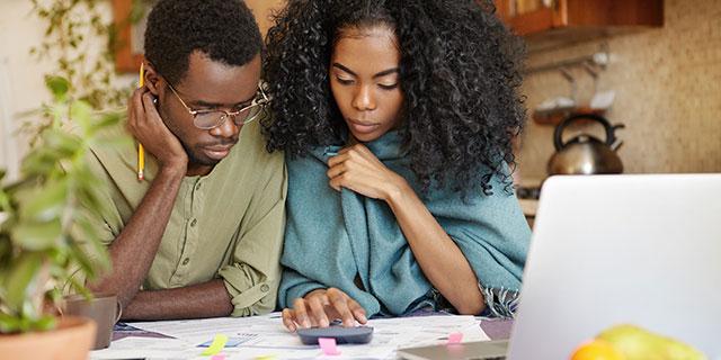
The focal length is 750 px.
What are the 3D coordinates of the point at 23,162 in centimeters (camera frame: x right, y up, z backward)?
(-31, 2, -68)

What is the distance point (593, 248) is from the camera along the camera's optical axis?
740 millimetres

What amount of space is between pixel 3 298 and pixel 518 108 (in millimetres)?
1085

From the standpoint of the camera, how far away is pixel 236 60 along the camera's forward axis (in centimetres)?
133

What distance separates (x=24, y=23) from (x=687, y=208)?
4930 millimetres

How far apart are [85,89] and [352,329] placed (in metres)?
2.94

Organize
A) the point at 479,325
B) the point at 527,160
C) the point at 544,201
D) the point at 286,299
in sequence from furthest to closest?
the point at 527,160, the point at 286,299, the point at 479,325, the point at 544,201

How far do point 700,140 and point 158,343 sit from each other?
2.16 meters

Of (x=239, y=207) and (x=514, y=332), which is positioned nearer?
(x=514, y=332)

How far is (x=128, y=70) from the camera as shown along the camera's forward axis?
15.3ft

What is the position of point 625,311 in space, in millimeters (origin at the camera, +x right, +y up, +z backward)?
(278, -138, -785)

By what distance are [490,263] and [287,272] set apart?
1.29ft

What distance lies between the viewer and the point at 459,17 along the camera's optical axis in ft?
4.64

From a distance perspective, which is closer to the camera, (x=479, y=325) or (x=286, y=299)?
(x=479, y=325)

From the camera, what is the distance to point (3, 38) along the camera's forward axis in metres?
4.86

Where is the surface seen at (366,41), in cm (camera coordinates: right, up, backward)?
(1, 25, -134)

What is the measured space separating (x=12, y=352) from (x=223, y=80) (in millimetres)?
766

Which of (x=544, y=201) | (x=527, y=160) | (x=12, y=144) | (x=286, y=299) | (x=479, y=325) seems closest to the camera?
(x=544, y=201)

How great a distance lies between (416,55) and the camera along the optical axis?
1.36 m

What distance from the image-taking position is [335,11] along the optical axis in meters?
1.42

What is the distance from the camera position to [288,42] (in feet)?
4.91

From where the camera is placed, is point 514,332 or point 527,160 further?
point 527,160

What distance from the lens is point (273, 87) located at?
153cm
